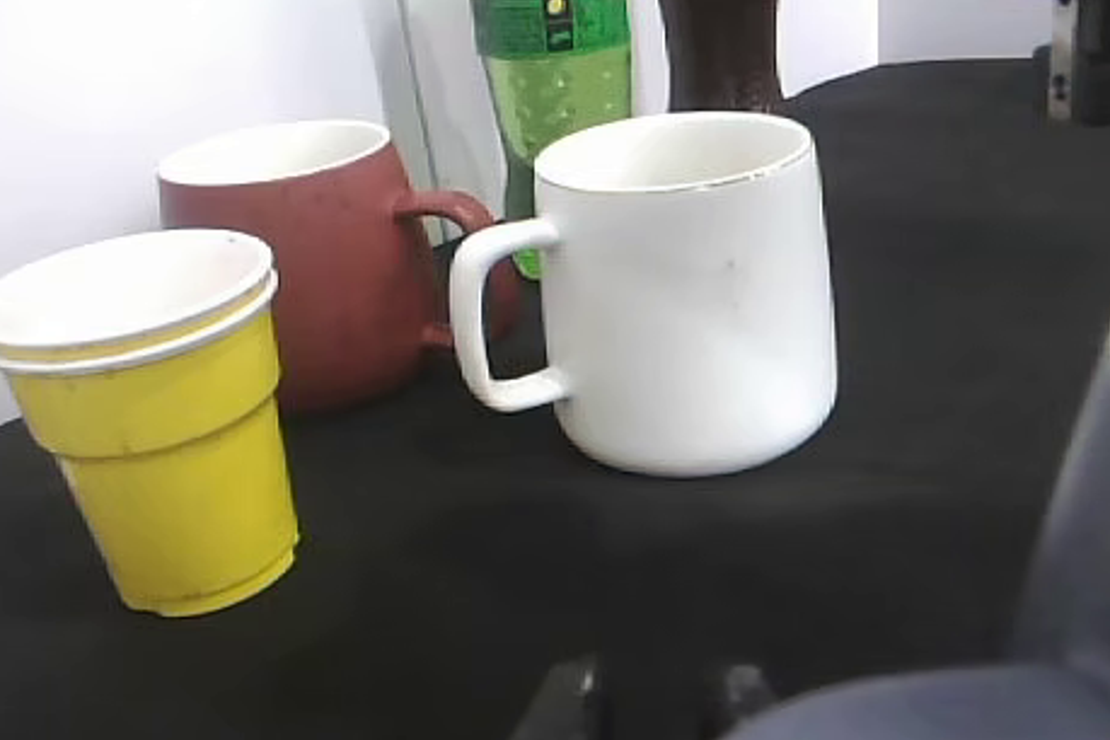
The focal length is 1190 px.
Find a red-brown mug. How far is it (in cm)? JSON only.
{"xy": [318, 187], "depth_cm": 37.9}
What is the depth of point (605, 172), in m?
0.375
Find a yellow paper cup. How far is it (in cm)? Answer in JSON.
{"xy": [134, 349], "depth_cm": 26.9}
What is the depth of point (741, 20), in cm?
54.5
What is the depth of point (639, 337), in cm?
32.9
